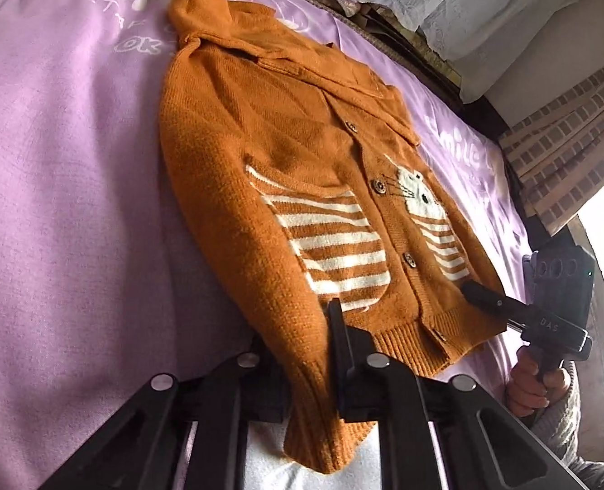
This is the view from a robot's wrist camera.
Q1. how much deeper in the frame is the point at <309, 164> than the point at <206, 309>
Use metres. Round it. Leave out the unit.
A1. 0.05

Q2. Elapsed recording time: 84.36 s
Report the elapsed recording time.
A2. The elapsed recording time is 84.36 s.

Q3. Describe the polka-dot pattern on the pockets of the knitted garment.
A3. The pockets have stripes rather than polka dots.

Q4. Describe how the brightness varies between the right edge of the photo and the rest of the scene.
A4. The right edge has a very bright, washed-out patch beside the curtain, while the rest of the scene is more dimly lit.

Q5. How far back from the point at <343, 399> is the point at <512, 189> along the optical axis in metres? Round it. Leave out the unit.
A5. 0.61

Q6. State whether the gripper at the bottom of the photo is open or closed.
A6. The gripper at the bottom is partly open, with its jaws on either side of a sleeve.

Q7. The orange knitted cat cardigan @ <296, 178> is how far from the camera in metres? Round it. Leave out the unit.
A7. 0.16

